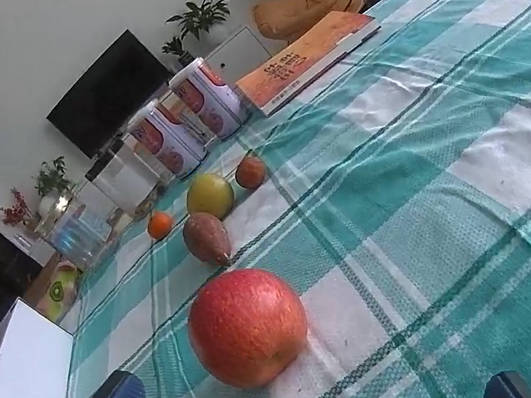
<question>In this wrist-camera shot, is the reddish fruit @ (251, 171) to the right or the left of the book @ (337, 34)?</question>
<answer>left</answer>
<question>Judging by the image, which way, down or up, should the apple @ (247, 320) go to reach the book?</question>
<answer>up</answer>
<question>To get to the yellow-green fruit @ (210, 192), must the book move right or left in the picture?</question>
<answer>left</answer>
